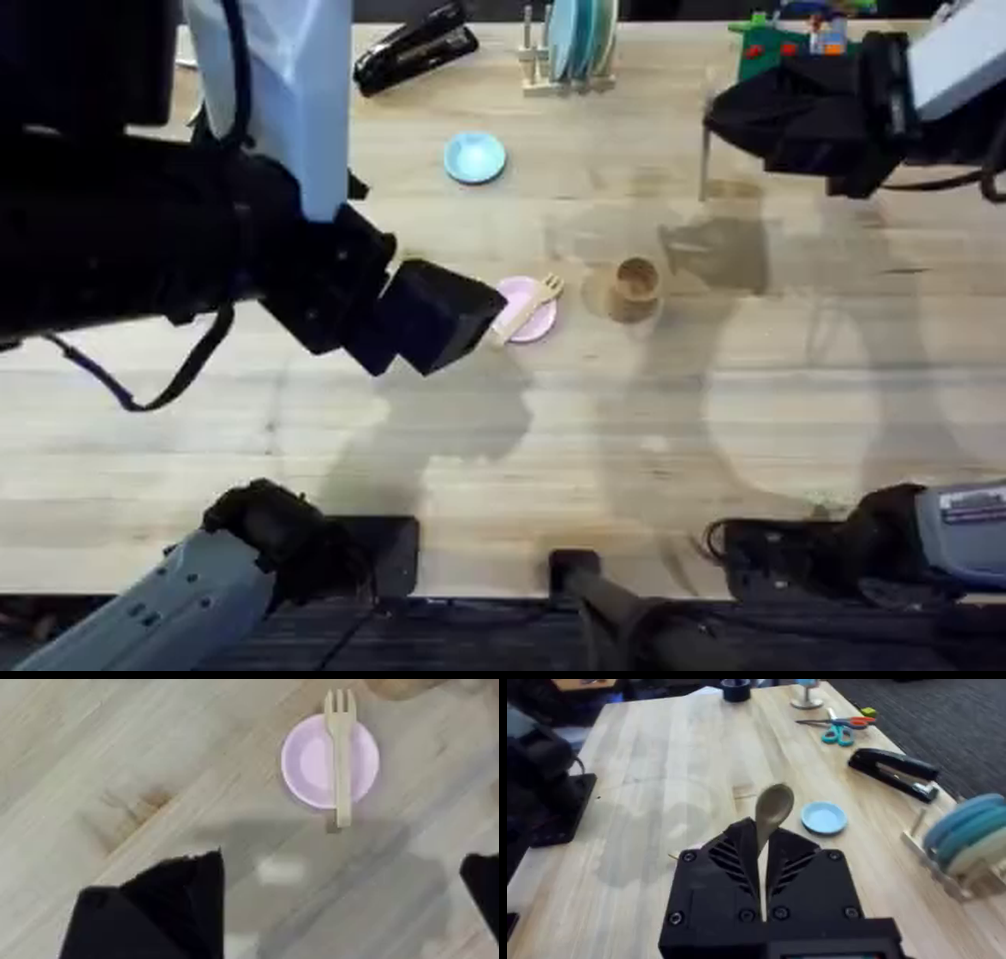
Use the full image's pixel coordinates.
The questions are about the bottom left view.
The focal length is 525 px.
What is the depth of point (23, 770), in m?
0.46
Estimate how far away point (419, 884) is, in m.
0.43
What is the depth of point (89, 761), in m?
0.46
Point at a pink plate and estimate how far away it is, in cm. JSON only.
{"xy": [309, 768], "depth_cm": 44.0}
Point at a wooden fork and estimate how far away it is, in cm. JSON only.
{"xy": [339, 756], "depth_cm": 43.3}
